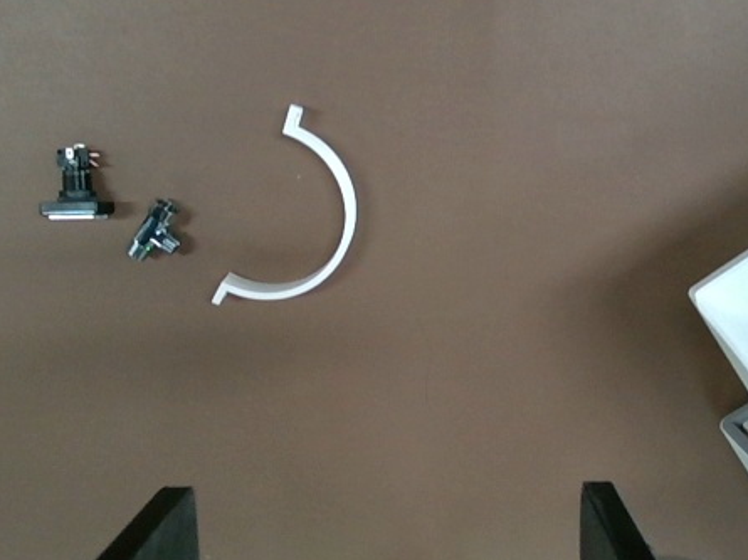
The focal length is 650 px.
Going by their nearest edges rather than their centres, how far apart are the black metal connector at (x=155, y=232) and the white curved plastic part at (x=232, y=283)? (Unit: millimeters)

47 millimeters

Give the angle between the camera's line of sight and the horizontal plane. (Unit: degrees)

73 degrees

